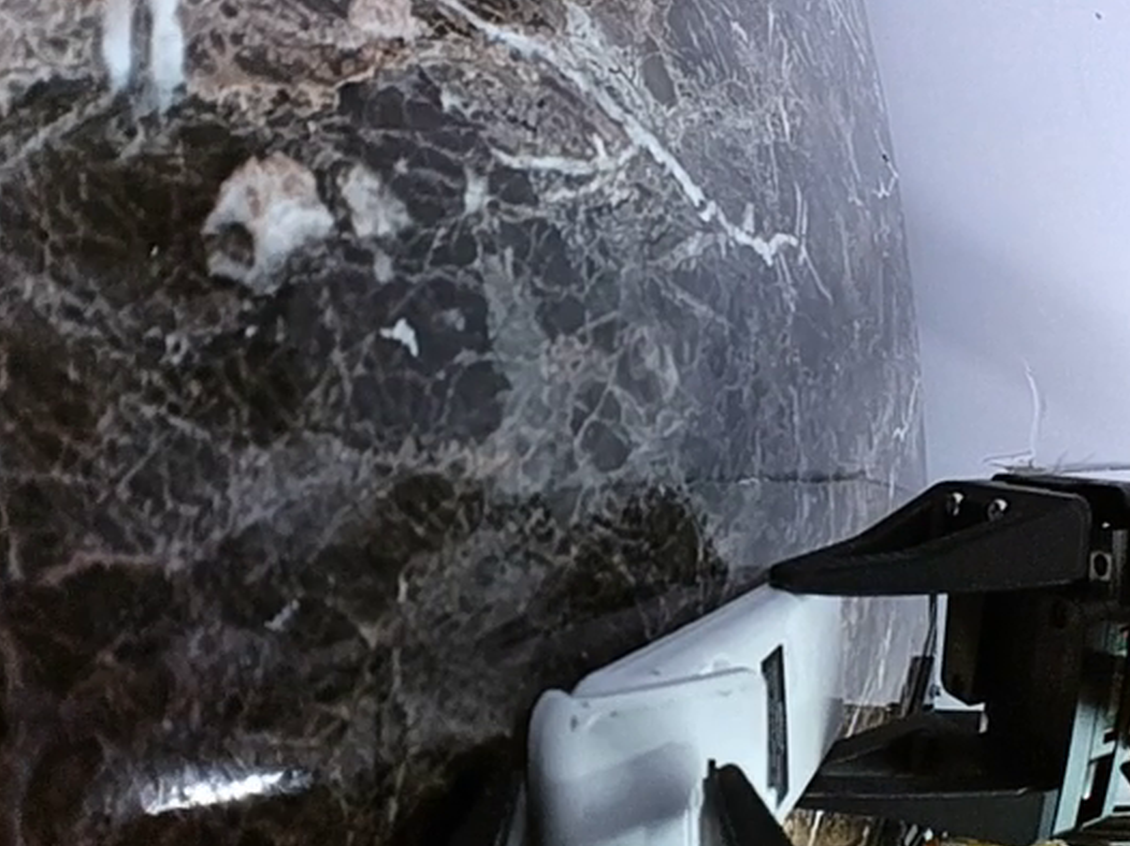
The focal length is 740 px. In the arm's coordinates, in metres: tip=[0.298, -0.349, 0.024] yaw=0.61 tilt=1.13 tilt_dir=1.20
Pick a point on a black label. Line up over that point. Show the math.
Black label: pixel (776, 726)
Spot straight below the gripper: (615, 799)
Error right in the image ~ 0.060 m
Error up in the image ~ -0.007 m (measured in the arm's xy plane; from this camera angle, the point appears above the landing spot)
Image right, in the arm's axes = (cos(yaw), sin(yaw)) = (cos(0.61), sin(0.61)) = (0.820, 0.573)
Image up, in the arm's axes = (-sin(yaw), cos(yaw)) = (-0.573, 0.820)
Move = error right * image right + error up * image up = 0.060 * (0.820, 0.573) + (-0.007) * (-0.573, 0.820) = (0.053, 0.029) m
New position = tip + move = (0.298, -0.349) + (0.053, 0.029) = (0.351, -0.320) m
Length of the move = sqrt(0.053**2 + 0.029**2) = 0.060 m
Lined up before moving (within 0.02 m)? 0.060 >= 0.02, so no
